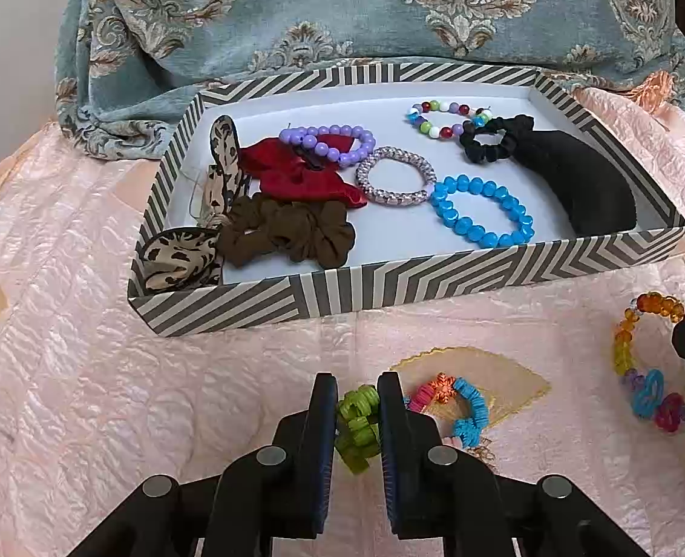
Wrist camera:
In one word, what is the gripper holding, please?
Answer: Bracelet
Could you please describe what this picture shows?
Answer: A black gripper holds a green bracelet over a pale pink quilted cloth, in front of a striped tray of bracelets and hair accessories.
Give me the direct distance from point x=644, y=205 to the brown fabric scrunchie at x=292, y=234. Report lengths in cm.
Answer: 24.6 cm.
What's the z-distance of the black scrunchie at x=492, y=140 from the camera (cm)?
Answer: 26.4 cm.
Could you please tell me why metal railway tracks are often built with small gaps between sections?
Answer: The gaps give the metal room to expand when it gets hot.
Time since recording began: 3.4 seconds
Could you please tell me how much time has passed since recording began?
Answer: 3.4 seconds
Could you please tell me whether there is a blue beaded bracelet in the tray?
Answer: Yes, there is a blue beaded bracelet in the tray.
